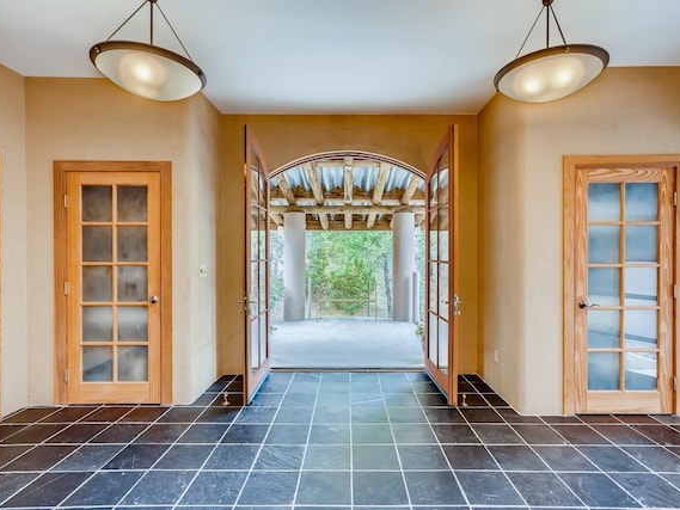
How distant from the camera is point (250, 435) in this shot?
2.62 m

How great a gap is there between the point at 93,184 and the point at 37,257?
779 millimetres

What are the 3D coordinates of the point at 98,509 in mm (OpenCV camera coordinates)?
(-1221, 1291, 1867)

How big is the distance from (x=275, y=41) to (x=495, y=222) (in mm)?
2428

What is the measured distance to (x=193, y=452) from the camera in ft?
7.90

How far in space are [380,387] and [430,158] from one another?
2452 millimetres

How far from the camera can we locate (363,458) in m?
2.30

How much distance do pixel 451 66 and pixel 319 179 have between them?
415cm

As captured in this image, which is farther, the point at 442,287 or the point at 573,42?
the point at 442,287

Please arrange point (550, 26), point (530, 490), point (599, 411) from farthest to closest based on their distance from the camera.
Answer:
point (599, 411)
point (550, 26)
point (530, 490)

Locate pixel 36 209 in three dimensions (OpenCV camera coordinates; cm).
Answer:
(-259, -39, 317)

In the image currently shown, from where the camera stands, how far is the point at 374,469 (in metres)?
2.17

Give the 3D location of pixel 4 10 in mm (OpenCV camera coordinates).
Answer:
(-2065, -1509, 2287)

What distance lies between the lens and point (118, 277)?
320 centimetres

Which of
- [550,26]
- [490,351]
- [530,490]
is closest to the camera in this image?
[530,490]

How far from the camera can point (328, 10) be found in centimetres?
223

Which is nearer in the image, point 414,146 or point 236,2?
point 236,2

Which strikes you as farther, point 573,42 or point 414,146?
point 414,146

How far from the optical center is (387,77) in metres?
3.04

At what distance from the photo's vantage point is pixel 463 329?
3857mm

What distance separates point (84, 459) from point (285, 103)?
326 centimetres

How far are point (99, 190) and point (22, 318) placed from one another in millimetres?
1244

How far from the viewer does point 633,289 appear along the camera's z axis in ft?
9.40
